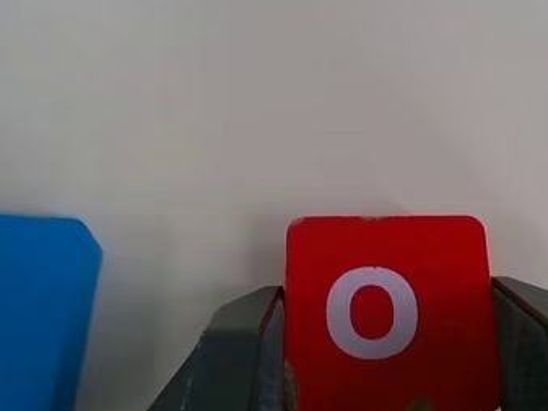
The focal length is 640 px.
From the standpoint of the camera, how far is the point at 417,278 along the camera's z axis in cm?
9.6

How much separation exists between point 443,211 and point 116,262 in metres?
0.062

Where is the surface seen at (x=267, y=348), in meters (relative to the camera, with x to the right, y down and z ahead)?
(-0.001, 0.018, 0.079)

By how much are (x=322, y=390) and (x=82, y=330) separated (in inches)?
1.68

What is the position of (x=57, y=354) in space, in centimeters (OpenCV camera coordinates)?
(-3.3, 2.3, 10.1)

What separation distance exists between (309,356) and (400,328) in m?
0.014

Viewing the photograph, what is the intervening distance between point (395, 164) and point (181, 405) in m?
0.075

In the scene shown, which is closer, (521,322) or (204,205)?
(521,322)

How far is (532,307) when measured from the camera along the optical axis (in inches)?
3.11

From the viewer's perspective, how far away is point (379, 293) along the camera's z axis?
95 mm

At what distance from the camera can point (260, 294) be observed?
0.096m

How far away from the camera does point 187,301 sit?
0.117 metres

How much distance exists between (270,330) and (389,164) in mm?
56

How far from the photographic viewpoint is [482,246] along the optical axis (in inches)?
3.87

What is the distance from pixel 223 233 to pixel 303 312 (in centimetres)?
3.2

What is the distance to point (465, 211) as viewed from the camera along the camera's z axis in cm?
12.3

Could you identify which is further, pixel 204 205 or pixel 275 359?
pixel 204 205

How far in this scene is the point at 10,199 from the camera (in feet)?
0.420

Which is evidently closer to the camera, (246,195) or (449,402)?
(449,402)

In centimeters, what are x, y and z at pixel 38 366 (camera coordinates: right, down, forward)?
(-3.5, 2.4, 10.0)

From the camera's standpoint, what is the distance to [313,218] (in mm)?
105
